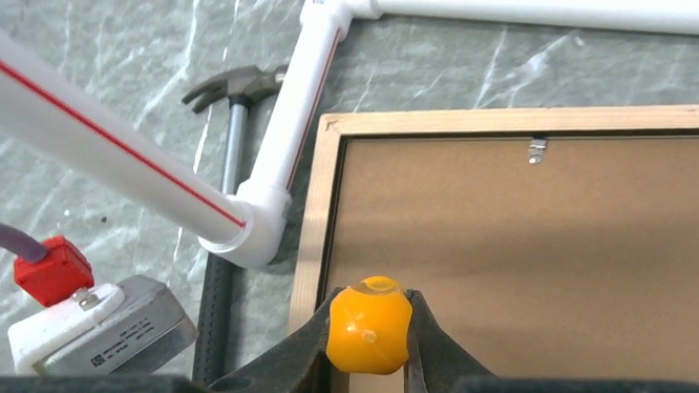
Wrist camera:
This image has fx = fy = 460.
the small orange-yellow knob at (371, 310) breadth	17 millimetres
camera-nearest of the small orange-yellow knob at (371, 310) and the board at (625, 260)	The small orange-yellow knob
